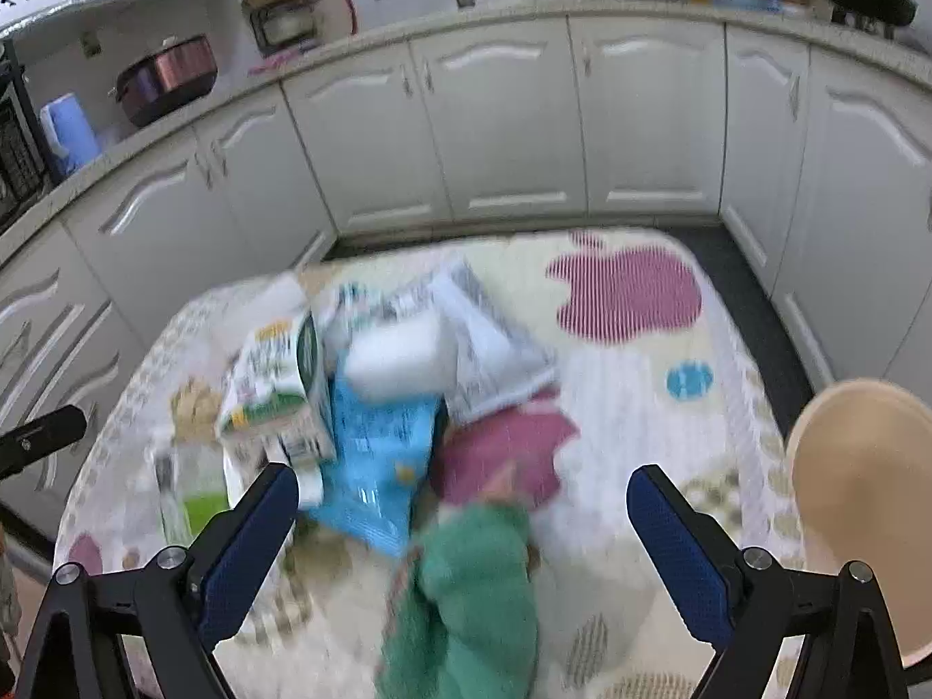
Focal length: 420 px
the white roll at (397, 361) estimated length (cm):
6.4
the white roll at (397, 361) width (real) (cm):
4.4
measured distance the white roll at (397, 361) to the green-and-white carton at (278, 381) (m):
0.066
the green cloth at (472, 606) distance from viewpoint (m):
0.143
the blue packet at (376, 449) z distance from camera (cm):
20.5
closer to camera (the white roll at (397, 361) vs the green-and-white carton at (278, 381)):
green-and-white carton
